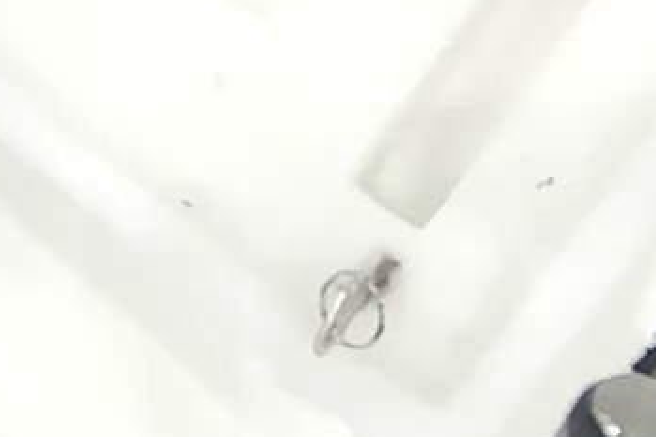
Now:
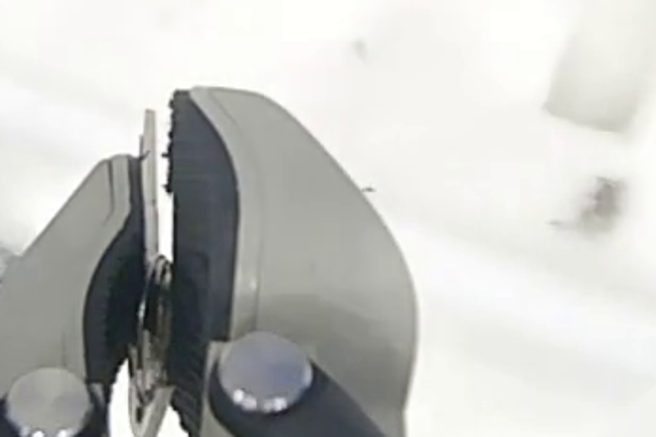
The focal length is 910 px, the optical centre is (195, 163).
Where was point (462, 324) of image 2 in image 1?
[350, 422]
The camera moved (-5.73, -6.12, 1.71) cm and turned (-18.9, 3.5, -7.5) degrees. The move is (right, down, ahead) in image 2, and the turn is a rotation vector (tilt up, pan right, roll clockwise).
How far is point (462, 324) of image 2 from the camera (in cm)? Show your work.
Match in image 1: (350, 422)
Lens distortion: small
Without the rotation = (350, 422) rotated by (18.9, -3.5, 7.5) degrees = (274, 129)
Shift in y = 129 - 324 = -195 px
Pixels from centre = 129 - 163 = -34 px
Depth = (focal length * move down - pixels from centre * move ahead) / shift = (910 * (-6.12) - (-34) * 1.71) / (-195) = (-5569.2 - (-58.14)) / (-195) = -5511.06 / (-195) = 28.3 cm
